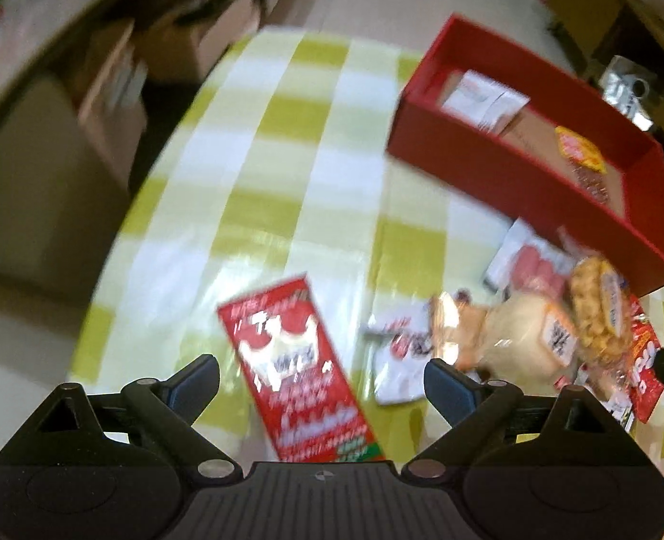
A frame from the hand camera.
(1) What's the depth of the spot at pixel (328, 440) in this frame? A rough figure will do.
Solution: Around 0.19 meters.
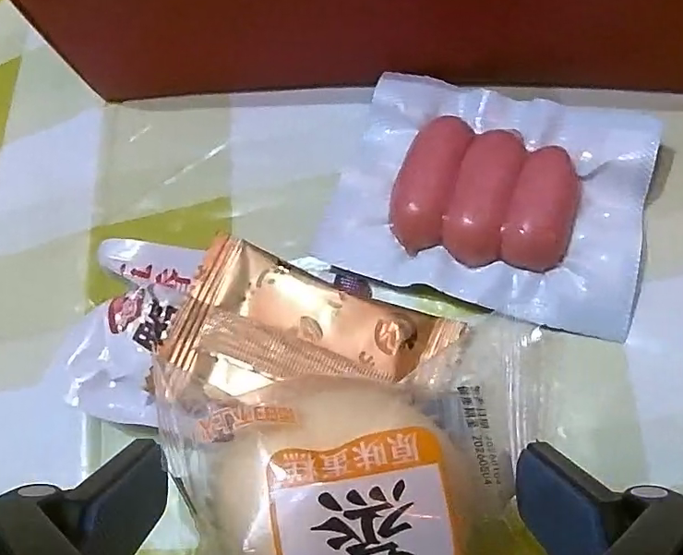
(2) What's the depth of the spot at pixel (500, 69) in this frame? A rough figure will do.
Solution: Around 0.20 meters.
